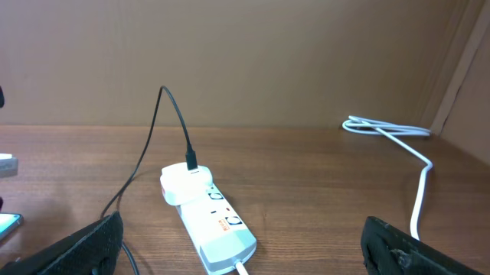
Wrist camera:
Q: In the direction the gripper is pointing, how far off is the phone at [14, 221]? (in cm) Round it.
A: 17cm
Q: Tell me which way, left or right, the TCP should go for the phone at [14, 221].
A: left
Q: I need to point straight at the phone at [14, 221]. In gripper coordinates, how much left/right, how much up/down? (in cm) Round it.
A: left 30cm, then down 16cm
